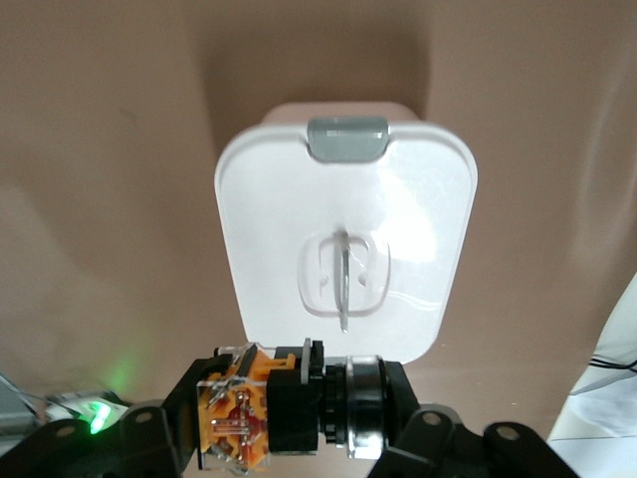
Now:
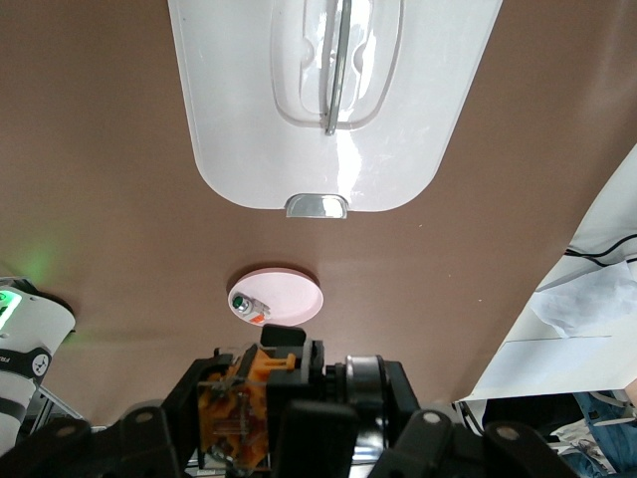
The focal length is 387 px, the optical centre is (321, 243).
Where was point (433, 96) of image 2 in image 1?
[422, 294]
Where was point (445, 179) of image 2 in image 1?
[459, 310]
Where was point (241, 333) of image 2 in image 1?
hidden
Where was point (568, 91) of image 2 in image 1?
[557, 242]
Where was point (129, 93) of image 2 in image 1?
[198, 267]
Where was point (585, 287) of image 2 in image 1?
[622, 392]
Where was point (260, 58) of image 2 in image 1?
[290, 283]
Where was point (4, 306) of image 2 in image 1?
[94, 414]
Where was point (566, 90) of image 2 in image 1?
[555, 242]
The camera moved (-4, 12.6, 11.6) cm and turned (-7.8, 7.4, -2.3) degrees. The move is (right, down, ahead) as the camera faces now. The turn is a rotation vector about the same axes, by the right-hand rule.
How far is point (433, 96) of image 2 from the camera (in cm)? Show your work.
Match in image 1: (422, 294)
Lens distortion: small
Without the rotation = (422, 294) rotated by (7.8, -7.4, 2.3) degrees = (368, 243)
Shift in y = 243 − 96 = 147 px
Pixels from centre = 243 − 243 = 0 px
Depth = (focal length × move down − pixels from centre × move ahead) / shift = (387 × 12.6 − 0 × 11.6) / 147 = (4876.2 − 0) / 147 = 4876.2 / 147 = 33.2 cm
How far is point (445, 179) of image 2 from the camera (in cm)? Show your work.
Match in image 1: (459, 310)
Lens distortion: small
Without the rotation = (459, 310) rotated by (7.8, -7.4, 2.3) degrees = (402, 259)
Shift in y = 259 − 179 = 80 px
Pixels from centre = 259 − 243 = 16 px
Depth = (focal length × move down − pixels from centre × move ahead) / shift = (387 × 12.6 − 16 × 11.6) / 80 = (4876.2 − 185.6) / 80 = 4690.6 / 80 = 58.6 cm
